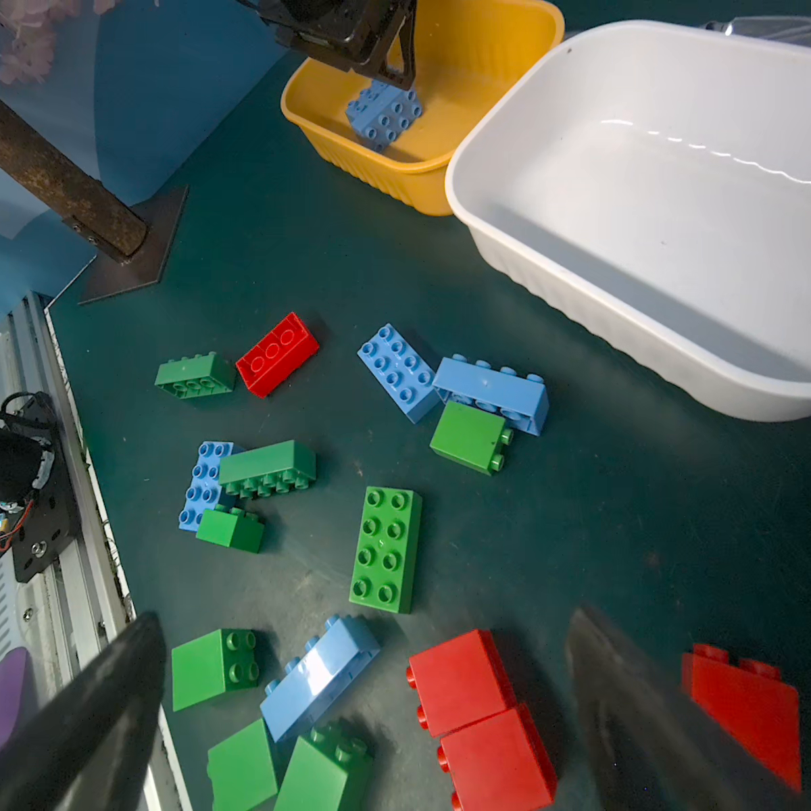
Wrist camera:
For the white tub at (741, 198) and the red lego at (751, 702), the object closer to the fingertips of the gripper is the red lego.
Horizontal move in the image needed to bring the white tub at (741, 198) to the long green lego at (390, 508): left.
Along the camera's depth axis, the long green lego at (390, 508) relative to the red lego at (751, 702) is farther.
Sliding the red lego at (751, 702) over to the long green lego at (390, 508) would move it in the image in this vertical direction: up.
